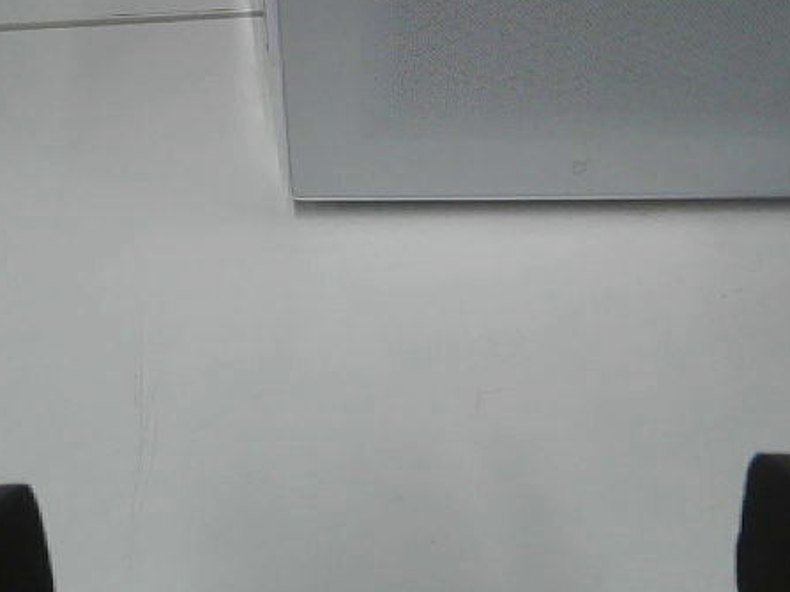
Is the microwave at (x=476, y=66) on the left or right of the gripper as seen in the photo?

Right.

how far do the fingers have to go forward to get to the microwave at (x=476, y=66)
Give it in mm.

About 406 mm.

